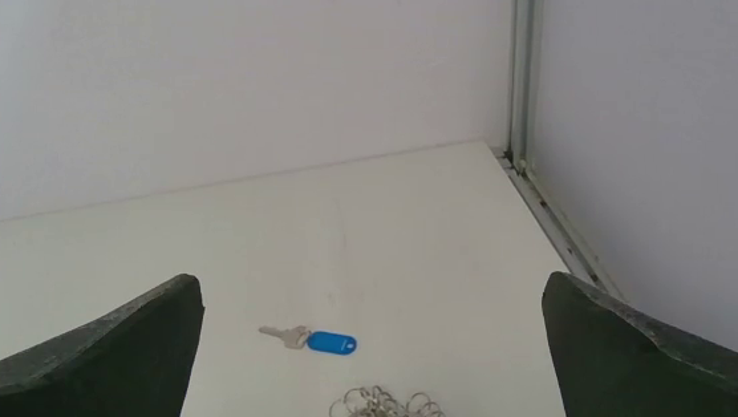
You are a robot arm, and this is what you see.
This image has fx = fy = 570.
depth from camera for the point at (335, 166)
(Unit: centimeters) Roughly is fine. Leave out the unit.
79
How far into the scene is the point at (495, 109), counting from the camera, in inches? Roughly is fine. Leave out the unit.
31
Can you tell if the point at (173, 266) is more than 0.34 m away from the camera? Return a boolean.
true
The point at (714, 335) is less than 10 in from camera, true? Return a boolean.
false
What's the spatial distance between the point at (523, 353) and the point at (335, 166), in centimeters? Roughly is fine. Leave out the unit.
39
